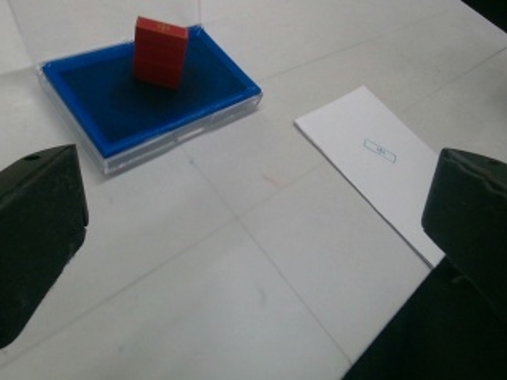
After a pan to centre the red block at (162, 38) that goes twice as far as needed, on which side of centre does the red block at (162, 38) end up, left or right?
=> right
The red block at (162, 38) would end up on which side, right or left, if the picture were turned through 180°?
=> right
